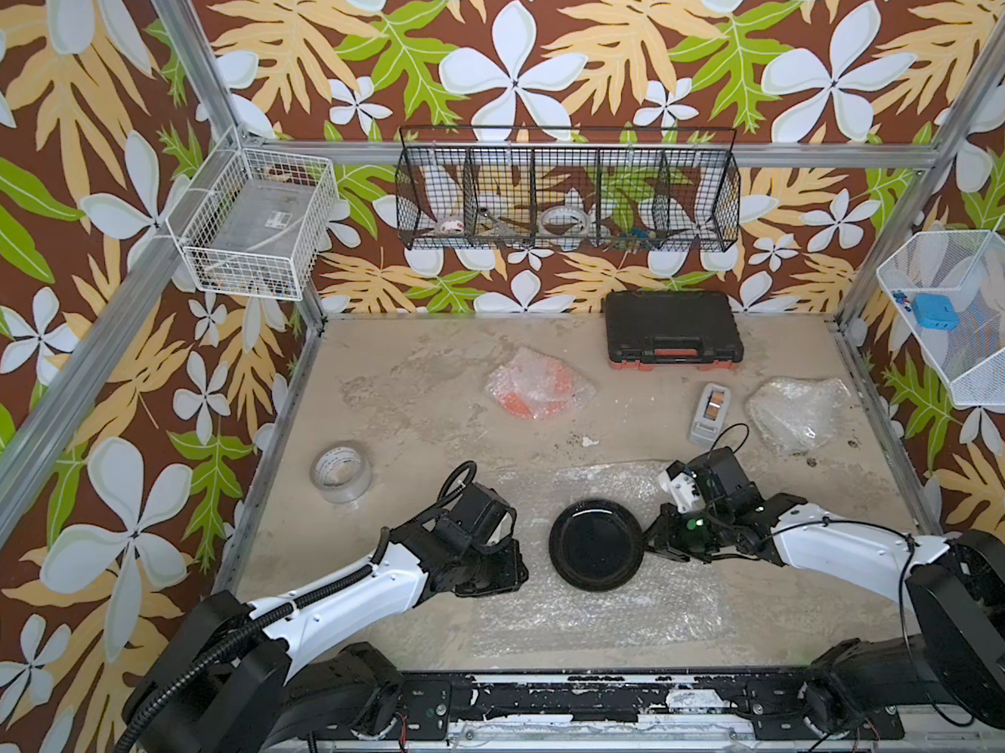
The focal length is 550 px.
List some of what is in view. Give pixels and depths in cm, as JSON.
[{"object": "orange plastic plate", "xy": [538, 390], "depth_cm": 103.8}, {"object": "clear bubble wrap sheet", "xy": [531, 384], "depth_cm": 105.3}, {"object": "grey tape dispenser", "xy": [710, 415], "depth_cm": 102.0}, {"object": "clear tape roll", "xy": [341, 474], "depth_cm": 98.3}, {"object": "black wire basket", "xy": [470, 188], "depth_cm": 98.1}, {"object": "blue small object", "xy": [932, 310], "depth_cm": 87.2}]
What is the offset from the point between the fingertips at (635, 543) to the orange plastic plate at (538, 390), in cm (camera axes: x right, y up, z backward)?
-15.8, 23.6, -16.8
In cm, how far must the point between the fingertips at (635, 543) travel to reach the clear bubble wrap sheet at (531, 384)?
35.2
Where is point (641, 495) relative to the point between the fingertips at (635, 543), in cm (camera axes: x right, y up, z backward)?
2.0, 5.9, -7.6
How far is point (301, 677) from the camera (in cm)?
55.5
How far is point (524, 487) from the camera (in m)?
0.966
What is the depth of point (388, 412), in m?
1.071
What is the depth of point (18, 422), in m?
0.556
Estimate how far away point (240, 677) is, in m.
0.416
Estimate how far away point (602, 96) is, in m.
0.885
